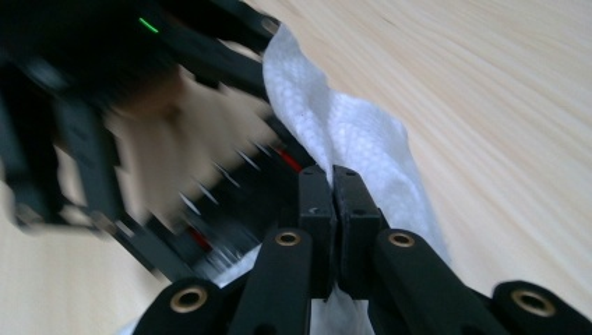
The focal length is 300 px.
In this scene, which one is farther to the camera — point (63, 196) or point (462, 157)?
point (462, 157)

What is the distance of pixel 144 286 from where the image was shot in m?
0.143

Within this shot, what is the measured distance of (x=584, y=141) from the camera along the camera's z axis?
0.534ft

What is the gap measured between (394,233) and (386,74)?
16.7cm

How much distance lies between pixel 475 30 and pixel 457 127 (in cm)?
10.5

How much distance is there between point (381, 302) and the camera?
6.8 centimetres

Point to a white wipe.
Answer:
(349,131)

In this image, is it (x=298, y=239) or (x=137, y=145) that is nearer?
(x=298, y=239)

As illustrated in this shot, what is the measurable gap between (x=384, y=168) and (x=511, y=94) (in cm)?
13.9

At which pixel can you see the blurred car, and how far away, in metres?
(231,203), 0.123 metres

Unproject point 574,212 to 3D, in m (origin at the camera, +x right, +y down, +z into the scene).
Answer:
(0.131, 0.021, 0.141)

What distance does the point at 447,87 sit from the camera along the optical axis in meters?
0.197

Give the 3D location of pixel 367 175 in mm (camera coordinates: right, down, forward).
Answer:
(25, 3, 107)

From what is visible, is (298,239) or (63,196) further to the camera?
(63,196)

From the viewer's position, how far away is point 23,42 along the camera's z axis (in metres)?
0.101

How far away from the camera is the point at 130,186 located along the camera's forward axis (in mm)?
179

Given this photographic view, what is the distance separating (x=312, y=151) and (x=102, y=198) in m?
0.078

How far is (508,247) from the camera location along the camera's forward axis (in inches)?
5.34

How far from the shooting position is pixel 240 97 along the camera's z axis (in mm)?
213
